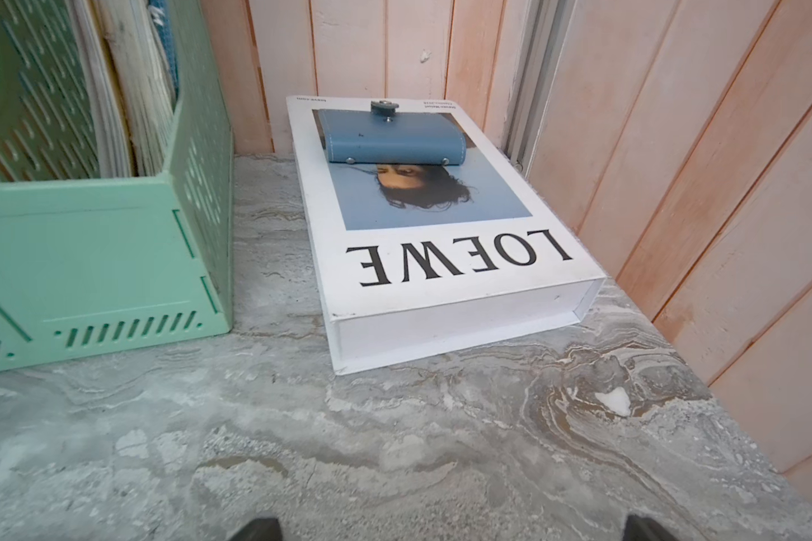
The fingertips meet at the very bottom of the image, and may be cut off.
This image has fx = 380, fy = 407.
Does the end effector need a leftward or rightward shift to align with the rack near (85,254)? Left
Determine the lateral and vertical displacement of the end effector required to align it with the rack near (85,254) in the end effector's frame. 164 mm left, 40 mm up
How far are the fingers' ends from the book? 196 mm
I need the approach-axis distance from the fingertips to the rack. 96 mm
